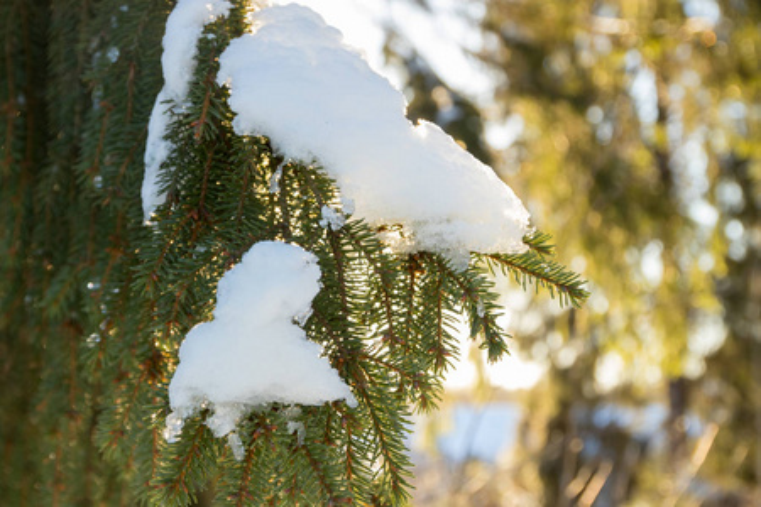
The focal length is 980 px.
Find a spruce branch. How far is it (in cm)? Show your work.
Pixel: (538, 271)
Edge pixels: (474, 254), (587, 293)
Size in pixels = sqrt((587 - 474)^2 + (293 - 254)^2) = 120 px
True size: about 9.0 cm
Depth = focal length * true size / size in pixels = 980 * 9.0 / 120 = 73.5 cm
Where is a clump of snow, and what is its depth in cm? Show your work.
Pixel: (254, 343)
Edge pixels: (173, 440), (308, 254)
Size in pixels = sqrt((308 - 173)^2 + (440 - 254)^2) = 230 px
True size: about 14.8 cm
Depth = focal length * true size / size in pixels = 980 * 14.8 / 230 = 63.1 cm
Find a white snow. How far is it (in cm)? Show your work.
Pixel: (364, 139)
Edge pixels: (239, 38), (523, 250)
Size in pixels = sqrt((523 - 239)^2 + (250 - 38)^2) = 354 px
True size: about 25.7 cm
Depth = focal length * true size / size in pixels = 980 * 25.7 / 354 = 71.1 cm
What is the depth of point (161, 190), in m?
0.735
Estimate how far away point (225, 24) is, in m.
0.767
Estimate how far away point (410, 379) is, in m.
0.671
